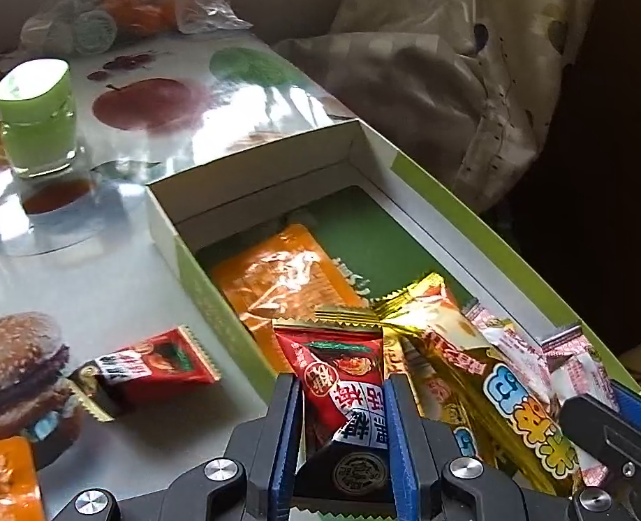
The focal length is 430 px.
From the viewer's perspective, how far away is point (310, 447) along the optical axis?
0.357 feet

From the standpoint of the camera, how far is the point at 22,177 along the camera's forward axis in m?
0.234

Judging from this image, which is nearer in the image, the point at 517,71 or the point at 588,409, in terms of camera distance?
the point at 588,409

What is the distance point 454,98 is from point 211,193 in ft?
1.538

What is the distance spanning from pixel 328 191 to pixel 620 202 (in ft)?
2.478

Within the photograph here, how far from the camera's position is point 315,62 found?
58.5 centimetres

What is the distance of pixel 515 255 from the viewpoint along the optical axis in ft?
0.720

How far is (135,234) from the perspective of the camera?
0.739ft

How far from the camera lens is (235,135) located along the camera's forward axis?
29.9 cm

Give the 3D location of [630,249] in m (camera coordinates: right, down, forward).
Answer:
(0.643, -0.030, 0.724)

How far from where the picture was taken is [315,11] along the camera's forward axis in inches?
24.23

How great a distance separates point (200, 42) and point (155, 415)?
37.7 cm

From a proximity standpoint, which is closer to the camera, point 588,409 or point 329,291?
point 588,409

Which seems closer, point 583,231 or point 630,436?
point 630,436

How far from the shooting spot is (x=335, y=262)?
0.771 ft

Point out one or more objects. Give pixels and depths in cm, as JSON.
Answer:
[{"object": "orange pouch", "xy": [282, 278], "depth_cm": 20.9}, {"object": "small red sachet", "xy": [153, 365], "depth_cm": 16.6}, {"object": "green-and-white box", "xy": [195, 274], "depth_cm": 17.8}, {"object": "green-lidded jar", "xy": [38, 117], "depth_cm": 20.9}, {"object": "red snack packet", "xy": [341, 383], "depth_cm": 11.2}, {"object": "fruit-printed tabletop", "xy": [76, 264], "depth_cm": 20.4}]

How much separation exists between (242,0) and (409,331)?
0.572 metres

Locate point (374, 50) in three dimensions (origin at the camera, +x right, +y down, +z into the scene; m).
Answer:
(0.073, -0.295, 0.549)
